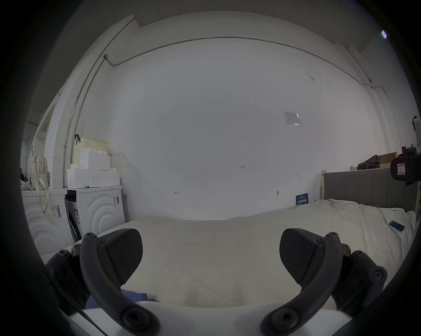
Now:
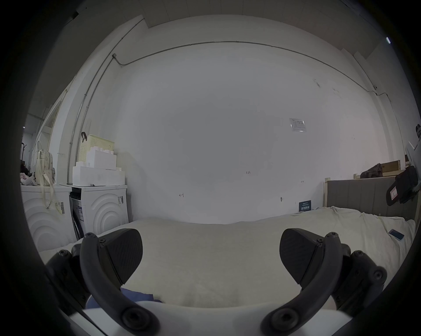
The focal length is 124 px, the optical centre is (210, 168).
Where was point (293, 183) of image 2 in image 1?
[289, 177]
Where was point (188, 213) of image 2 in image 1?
[184, 211]
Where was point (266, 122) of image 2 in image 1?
[259, 115]
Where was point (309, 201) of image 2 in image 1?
[306, 194]
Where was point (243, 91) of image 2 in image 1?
[235, 86]
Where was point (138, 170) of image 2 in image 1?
[132, 169]
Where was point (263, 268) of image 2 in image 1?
[260, 264]
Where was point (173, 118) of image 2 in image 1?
[166, 115]
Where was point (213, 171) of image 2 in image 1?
[207, 167]
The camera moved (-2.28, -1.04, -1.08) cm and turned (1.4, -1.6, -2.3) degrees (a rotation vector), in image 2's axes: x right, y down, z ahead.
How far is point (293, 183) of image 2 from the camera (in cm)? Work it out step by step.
Same point in image 1: (289, 177)
Lens distortion: too large to triangulate
Depth by eye ≈ 107.8 cm
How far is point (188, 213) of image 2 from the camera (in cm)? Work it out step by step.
Same point in image 1: (184, 211)
Lens distortion: small
With the camera's turn undone = (184, 211) rotated by (-1.4, 1.6, 2.3) degrees = (186, 213)
Shift in x = 186 - 188 = -2 px, too small to triangulate
Depth by eye ≈ 113.0 cm
